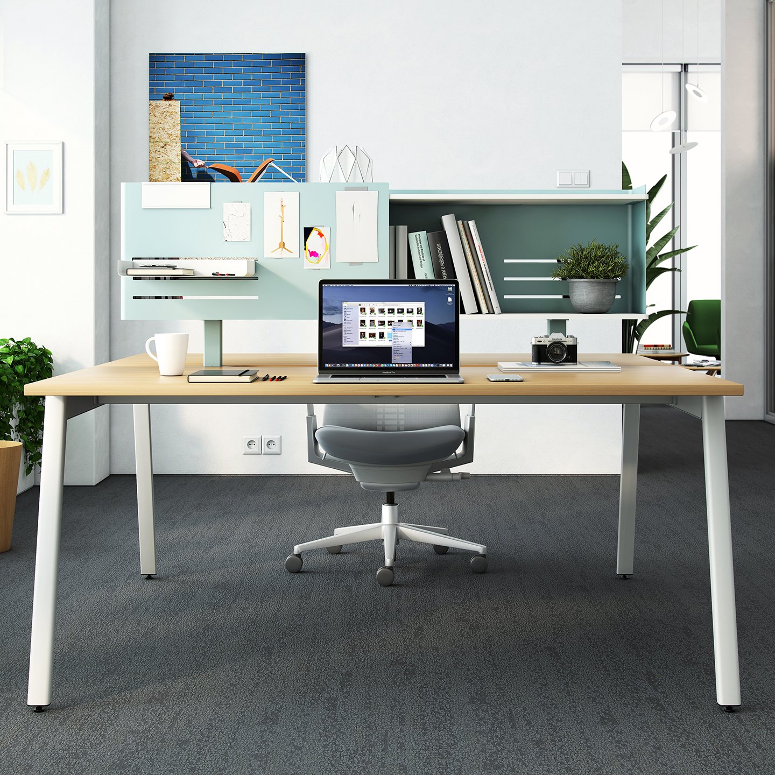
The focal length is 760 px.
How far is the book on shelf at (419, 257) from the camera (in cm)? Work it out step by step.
Edges: (416, 232), (425, 278)
Actual size ≈ 14.9 cm
Apparent size = √((425 - 416)² + (278 - 232)²) = 47 px
Depth = focal length · actual size / apparent size = 760 · 14.9 / 47 = 240.9 cm
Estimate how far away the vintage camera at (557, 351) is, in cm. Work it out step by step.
Edges: (531, 349), (577, 349)
Actual size ≈ 13.6 cm
Apparent size = 577 - 531 = 46 px
Depth = focal length · actual size / apparent size = 760 · 13.6 / 46 = 224.7 cm
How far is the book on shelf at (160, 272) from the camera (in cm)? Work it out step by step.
Edges: (125, 271), (194, 272)
Actual size ≈ 19.5 cm
Apparent size = √((194 - 125)² + (272 - 271)²) = 69 px
Depth = focal length · actual size / apparent size = 760 · 19.5 / 69 = 214.8 cm
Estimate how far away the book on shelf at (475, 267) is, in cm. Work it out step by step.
Edges: (461, 220), (486, 314)
Actual size ≈ 30.4 cm
Apparent size = √((486 - 461)² + (314 - 220)²) = 97 px
Depth = focal length · actual size / apparent size = 760 · 30.4 / 97 = 238.2 cm
